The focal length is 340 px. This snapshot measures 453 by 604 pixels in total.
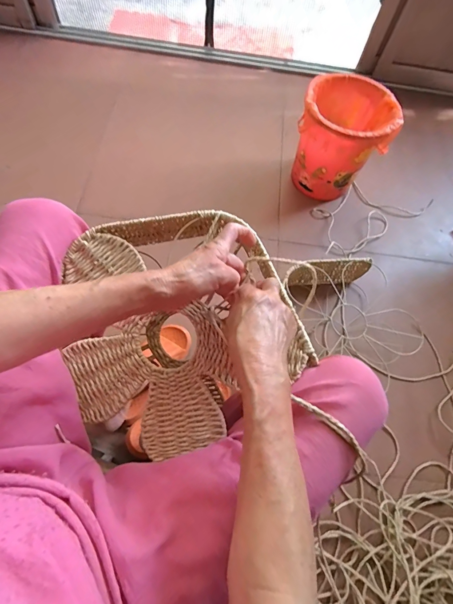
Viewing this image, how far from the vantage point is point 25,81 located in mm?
1140

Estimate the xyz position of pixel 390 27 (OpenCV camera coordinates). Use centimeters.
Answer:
(57.3, -95.8, 118.0)

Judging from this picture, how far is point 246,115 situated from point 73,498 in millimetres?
1255

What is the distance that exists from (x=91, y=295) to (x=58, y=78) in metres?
1.22

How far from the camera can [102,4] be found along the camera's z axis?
162.7 cm

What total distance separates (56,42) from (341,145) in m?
1.12

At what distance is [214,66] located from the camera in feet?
4.32

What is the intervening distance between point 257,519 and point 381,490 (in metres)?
0.58

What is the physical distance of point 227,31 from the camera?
1.60m

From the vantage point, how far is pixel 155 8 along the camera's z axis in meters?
1.75

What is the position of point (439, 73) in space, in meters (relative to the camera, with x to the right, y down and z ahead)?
(0.810, -0.870, 1.289)

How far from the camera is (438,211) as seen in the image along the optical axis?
1.06 m

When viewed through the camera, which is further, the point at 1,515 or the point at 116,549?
the point at 116,549

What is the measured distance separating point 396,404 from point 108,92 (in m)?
1.33

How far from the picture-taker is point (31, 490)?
0.34 m

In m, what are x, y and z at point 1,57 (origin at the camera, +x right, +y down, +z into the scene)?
(-0.776, -0.845, 1.169)

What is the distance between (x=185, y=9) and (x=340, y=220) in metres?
1.51

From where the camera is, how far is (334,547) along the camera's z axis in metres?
0.68

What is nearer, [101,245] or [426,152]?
[101,245]

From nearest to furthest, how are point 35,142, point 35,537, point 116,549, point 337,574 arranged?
point 35,537, point 116,549, point 337,574, point 35,142

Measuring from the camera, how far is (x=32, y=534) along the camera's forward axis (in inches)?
11.29

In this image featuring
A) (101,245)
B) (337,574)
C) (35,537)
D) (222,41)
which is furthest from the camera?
(222,41)

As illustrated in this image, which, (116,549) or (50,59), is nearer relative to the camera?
(116,549)
